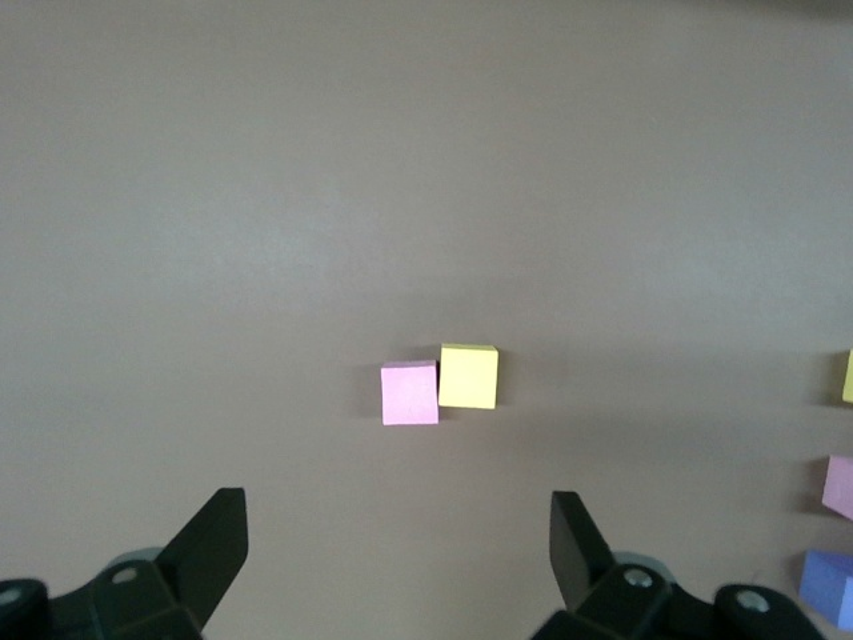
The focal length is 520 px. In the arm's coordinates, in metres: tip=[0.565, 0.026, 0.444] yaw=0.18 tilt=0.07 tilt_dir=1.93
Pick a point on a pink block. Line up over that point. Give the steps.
Pink block: at (409, 383)
Where the gripper would land: (426, 377)
Gap right in the picture ~ -0.019 m
Gap up in the picture ~ -0.007 m
Picture right, in the arm's axes = (cos(yaw), sin(yaw)) = (cos(0.18), sin(0.18)) = (0.984, 0.179)
Picture up, in the arm's axes = (-sin(yaw), cos(yaw)) = (-0.179, 0.984)
Move = gap right * picture right + gap up * picture up = -0.019 * (0.984, 0.179) + (-0.007) * (-0.179, 0.984) = (-0.017, -0.010) m
Target = tip + move = (0.565, 0.026) + (-0.017, -0.010) = (0.548, 0.016) m
Distance to move = sqrt((-0.017)**2 + (-0.010)**2) = 0.01972 m
Lined up before moving (within 0.02 m)? 0.01972 < 0.02, so yes
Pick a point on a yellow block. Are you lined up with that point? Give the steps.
Yellow block: at (469, 366)
Where the gripper would land: (426, 377)
Gap right in the picture ~ 0.046 m
Gap up in the picture ~ 0.011 m
Picture right, in the arm's axes = (cos(yaw), sin(yaw)) = (cos(0.18), sin(0.18)) = (0.984, 0.179)
Picture up, in the arm's axes = (-sin(yaw), cos(yaw)) = (-0.179, 0.984)
Move = gap right * picture right + gap up * picture up = 0.046 * (0.984, 0.179) + 0.011 * (-0.179, 0.984) = (0.043, 0.019) m
Target = tip + move = (0.565, 0.026) + (0.043, 0.019) = (0.608, 0.045) m
Distance to move = sqrt(0.043**2 + 0.019**2) = 0.047 m
Lined up (within 0.02 m)? 0.047 >= 0.02, so no
